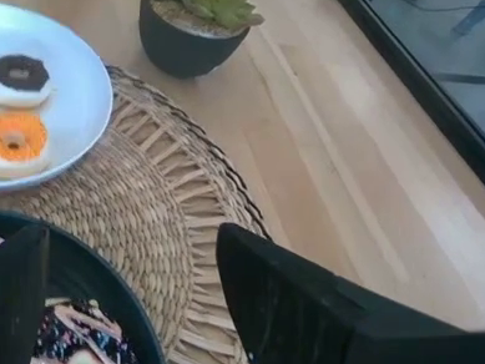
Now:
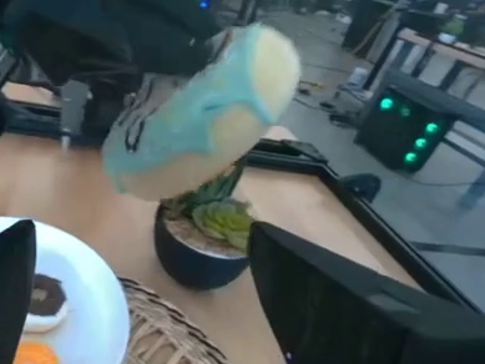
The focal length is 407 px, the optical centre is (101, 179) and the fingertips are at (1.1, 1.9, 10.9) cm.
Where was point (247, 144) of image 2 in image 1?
out of view
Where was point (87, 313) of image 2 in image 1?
[72, 93]
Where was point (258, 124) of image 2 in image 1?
out of view
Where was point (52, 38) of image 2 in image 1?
out of view
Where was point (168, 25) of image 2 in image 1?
out of view
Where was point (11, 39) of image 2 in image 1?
out of view
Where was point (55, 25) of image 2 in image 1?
out of view
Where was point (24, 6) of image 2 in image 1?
out of view
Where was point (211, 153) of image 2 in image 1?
out of view
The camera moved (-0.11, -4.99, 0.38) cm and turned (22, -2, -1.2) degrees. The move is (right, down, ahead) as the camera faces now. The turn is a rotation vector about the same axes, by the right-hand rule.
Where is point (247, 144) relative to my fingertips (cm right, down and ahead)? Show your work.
Match in image 1: out of view, so can't triangulate
Depth ≈ 13.4 cm
Right of the camera = (x - centre x) · depth / focal length = (247 - 101) · 13.4 / 407 = 4.8 cm
Down from the camera = (y - centre y) · depth / focal length = (144 - 179) · 13.4 / 407 = -1.2 cm
Offset = (right, down, depth) - fingertips = (4.8, -1.2, 13.4) - (1.1, 1.9, 10.9) = (3.7, -3.1, 2.5) cm
Would closing now pinch that exact spot? no
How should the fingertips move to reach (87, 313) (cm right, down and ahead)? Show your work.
Match in image 1: (72, 93)
Lens distortion: small
Without the rotation = (72, 93) rotated by (-22, 2, 1.2) degrees = (87, 251)
Shift in y = 251 - 313 = -62 px
Pixels from centre = 251 - 179 = 72 px
Depth = (focal length · move down - pixels from centre · move ahead) / shift = (407 · (-4.99) - 72 · 0.38) / (-62) = (-2030.93 - 27.36) / (-62) = -2058.29 / (-62) = 33.2 cm
Right of the camera = (x - centre x) · depth / focal length = (87 - 101) · 33.2 / 407 = -1.1 cm
Down from the camera = (y - centre y) · depth / focal length = (313 - 179) · 33.2 / 407 = 10.9 cm
Offset = (right, down, depth) - fingertips = (-1.1, 10.9, 33.2) - (1.1, 1.9, 10.9) = (-2.2, 9.0, 22.3) cm
Would closing now pinch that exact spot? no
